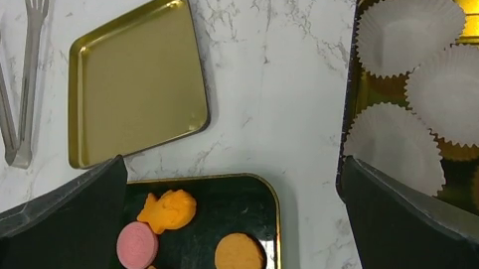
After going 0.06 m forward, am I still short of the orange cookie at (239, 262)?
No
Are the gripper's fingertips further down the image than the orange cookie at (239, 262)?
No.
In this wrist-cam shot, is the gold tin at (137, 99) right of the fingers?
No
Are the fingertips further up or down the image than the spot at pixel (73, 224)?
Up.
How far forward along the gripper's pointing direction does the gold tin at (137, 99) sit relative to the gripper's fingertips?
About 21.6 cm.
